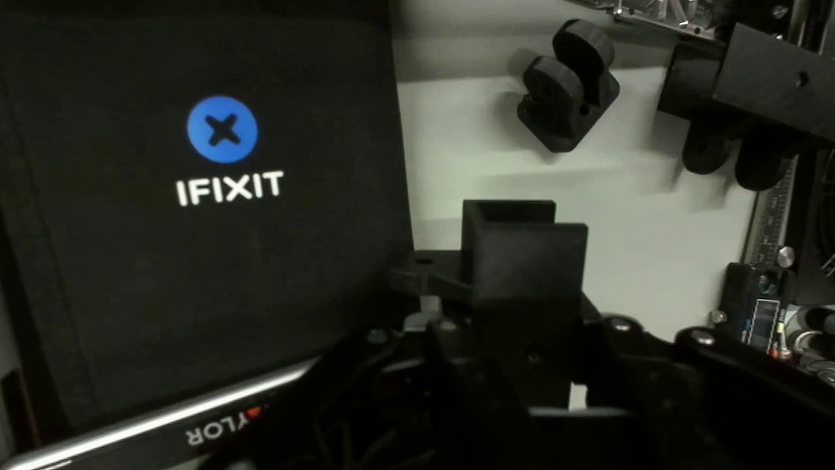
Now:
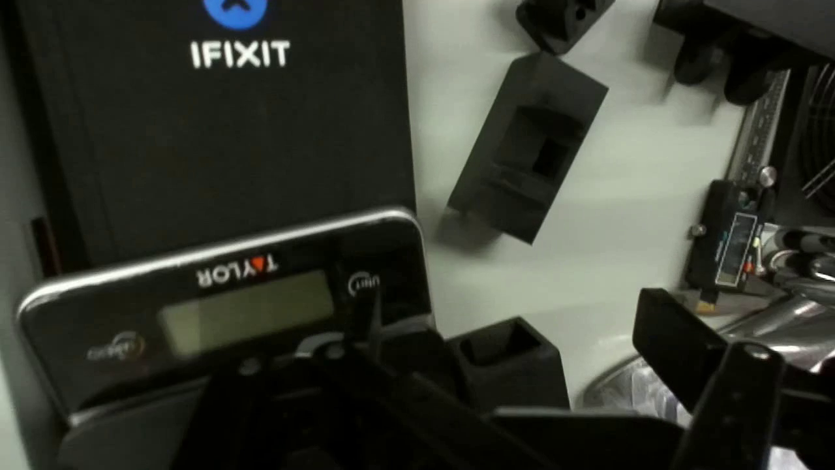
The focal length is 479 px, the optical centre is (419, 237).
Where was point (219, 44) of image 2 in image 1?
[207, 181]
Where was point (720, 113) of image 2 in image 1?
[732, 194]
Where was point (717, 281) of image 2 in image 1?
hidden
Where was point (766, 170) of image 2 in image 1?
[783, 250]
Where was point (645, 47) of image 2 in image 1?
[651, 131]
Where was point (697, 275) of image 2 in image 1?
hidden
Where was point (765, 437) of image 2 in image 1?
on the gripper
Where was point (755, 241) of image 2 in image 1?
[779, 327]
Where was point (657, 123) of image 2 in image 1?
[668, 210]
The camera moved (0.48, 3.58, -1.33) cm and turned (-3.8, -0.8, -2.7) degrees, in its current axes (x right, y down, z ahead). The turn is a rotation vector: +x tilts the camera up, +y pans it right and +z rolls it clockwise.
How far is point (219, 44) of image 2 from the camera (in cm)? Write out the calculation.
In image 1: (207, 181)
Lens distortion: small
Without the rotation = (207, 181) rotated by (3.8, 0.8, 2.7) degrees = (216, 139)
Parallax in y = 139 - 44 = 95 px
Pixels from centre = 139 - 237 = -98 px
Depth = (focal length * move down - pixels from centre * move ahead) / parallax = (479 * 3.58 - (-98) * (-1.33)) / 95 = (1714.82 - 130.34) / 95 = 1584.48 / 95 = 16.7 cm
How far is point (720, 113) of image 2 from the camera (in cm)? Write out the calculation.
In image 1: (732, 194)
Lens distortion: small
Without the rotation = (732, 194) rotated by (3.8, 0.8, 2.7) degrees = (746, 176)
Parallax in y = 176 - 113 = 63 px
Pixels from centre = 176 - 237 = -61 px
Depth = (focal length * move down - pixels from centre * move ahead) / parallax = (479 * 3.58 - (-61) * (-1.33)) / 63 = (1714.82 - 81.13) / 63 = 1633.69 / 63 = 25.9 cm
